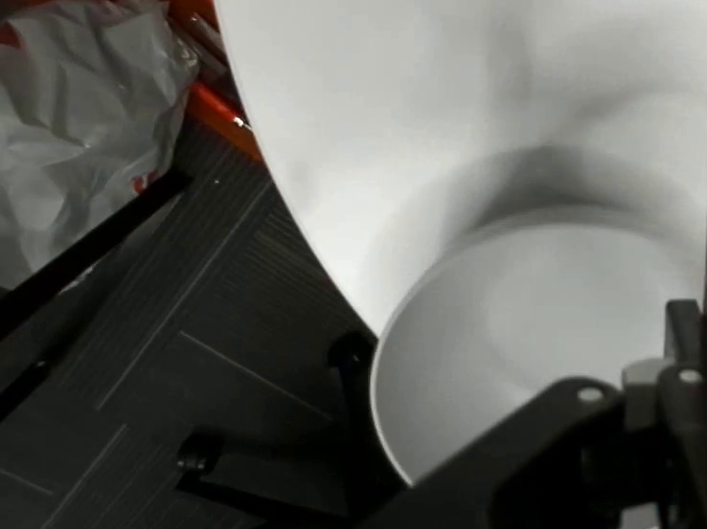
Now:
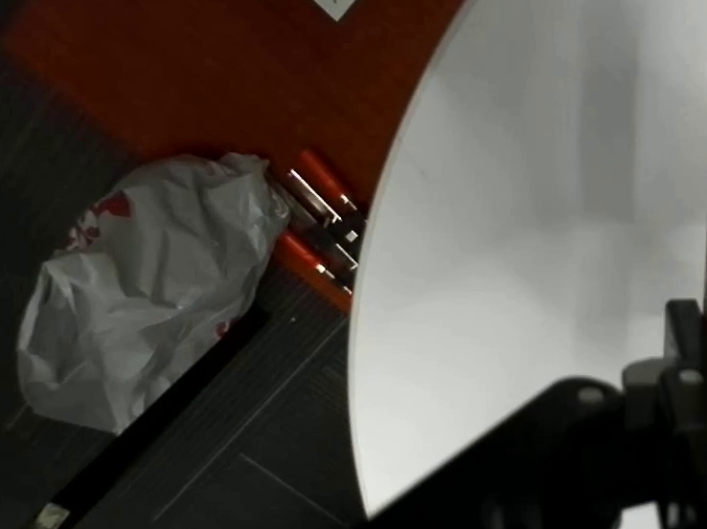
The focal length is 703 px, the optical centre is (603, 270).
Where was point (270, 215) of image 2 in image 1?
[176, 60]
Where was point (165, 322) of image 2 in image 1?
[72, 161]
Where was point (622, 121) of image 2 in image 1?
out of view
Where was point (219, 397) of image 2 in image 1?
[149, 272]
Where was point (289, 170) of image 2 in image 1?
[193, 14]
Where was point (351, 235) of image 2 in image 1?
hidden
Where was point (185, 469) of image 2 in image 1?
[123, 351]
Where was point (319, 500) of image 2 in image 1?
[267, 374]
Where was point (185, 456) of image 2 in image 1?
[121, 338]
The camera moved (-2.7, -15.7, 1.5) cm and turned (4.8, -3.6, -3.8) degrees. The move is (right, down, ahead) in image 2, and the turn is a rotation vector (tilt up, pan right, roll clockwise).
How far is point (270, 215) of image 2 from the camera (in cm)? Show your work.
In image 1: (176, 60)
Lens distortion: small
Without the rotation = (176, 60) rotated by (-4.8, 3.6, 3.8) degrees = (255, 104)
Parallax in y = 104 - 215 = -111 px
Pixels from centre = 104 - 270 = -166 px
Depth = (focal length · move down - pixels from centre · move ahead) / parallax = (703 · (-15.7) - (-166) · 1.5) / (-111) = (-11037.1 - (-249)) / (-111) = -10788.1 / (-111) = 97.2 cm
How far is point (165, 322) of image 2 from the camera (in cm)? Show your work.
In image 1: (72, 161)
Lens distortion: small
Without the rotation = (72, 161) rotated by (-4.8, 3.6, 3.8) degrees = (149, 192)
Parallax in y = 192 - 322 = -130 px
Pixels from centre = 192 - 270 = -78 px
Depth = (focal length · move down - pixels from centre · move ahead) / parallax = (703 · (-15.7) - (-78) · 1.5) / (-130) = (-11037.1 - (-117)) / (-130) = -10920.1 / (-130) = 84.0 cm
